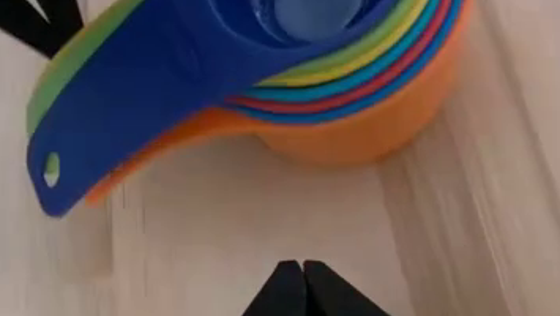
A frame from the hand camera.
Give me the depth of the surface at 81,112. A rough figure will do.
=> roughly 0.15m
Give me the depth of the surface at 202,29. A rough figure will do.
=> roughly 0.13m
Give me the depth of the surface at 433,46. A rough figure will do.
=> roughly 0.14m
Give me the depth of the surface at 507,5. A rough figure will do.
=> roughly 0.19m
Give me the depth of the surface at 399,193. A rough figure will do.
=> roughly 0.18m
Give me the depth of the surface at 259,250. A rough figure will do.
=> roughly 0.19m
